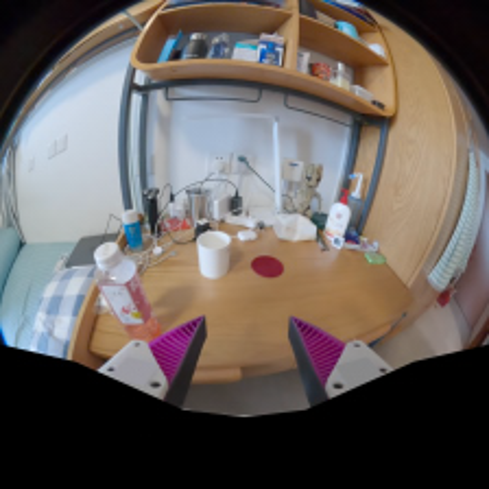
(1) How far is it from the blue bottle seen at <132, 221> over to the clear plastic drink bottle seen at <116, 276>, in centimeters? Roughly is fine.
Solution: 28 cm
